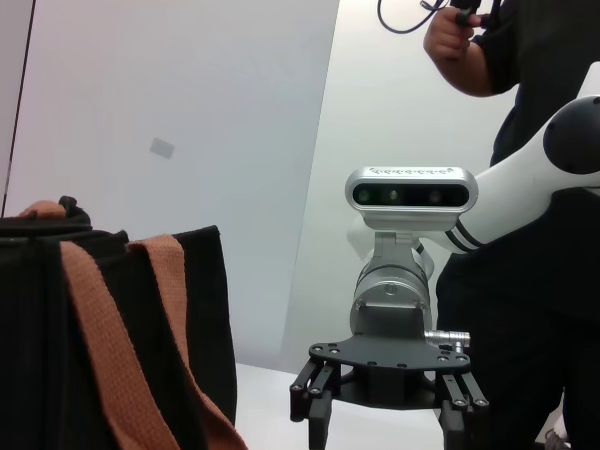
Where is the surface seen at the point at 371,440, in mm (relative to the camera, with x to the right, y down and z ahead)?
(73, 221, 628)

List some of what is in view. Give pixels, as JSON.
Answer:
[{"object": "bag", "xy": [75, 335]}]

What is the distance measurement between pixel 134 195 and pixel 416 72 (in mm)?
1100

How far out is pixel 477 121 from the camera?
1720mm

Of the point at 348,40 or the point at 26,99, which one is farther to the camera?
the point at 348,40

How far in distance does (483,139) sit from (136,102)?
1.165 m

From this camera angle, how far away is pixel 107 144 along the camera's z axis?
0.830m

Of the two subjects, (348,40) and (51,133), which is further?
(348,40)

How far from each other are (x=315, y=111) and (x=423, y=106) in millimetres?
960

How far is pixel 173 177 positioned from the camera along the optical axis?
2.726 ft

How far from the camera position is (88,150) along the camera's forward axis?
831 millimetres

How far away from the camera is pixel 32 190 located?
2.736 ft

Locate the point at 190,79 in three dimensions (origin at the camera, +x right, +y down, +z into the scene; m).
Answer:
(-0.148, -0.197, 0.824)

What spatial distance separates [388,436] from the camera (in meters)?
0.646

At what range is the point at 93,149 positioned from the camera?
2.727 feet

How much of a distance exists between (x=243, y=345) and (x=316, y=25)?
17.54 inches

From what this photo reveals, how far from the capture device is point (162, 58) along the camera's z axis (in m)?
0.822
